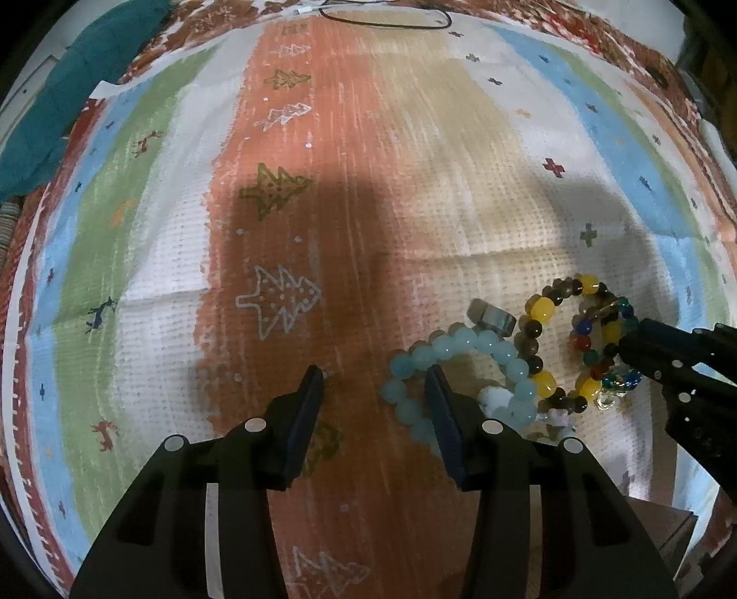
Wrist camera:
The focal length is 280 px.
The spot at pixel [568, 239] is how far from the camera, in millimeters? around 141 millimeters
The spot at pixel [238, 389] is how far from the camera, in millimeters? around 114 millimeters
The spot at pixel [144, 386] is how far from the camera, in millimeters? around 111 millimeters
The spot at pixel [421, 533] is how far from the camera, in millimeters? around 98 millimeters
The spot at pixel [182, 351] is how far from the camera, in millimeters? around 117 millimeters
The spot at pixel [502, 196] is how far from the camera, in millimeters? around 148 millimeters
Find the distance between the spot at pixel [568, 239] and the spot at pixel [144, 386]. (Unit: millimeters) around 257 millimeters
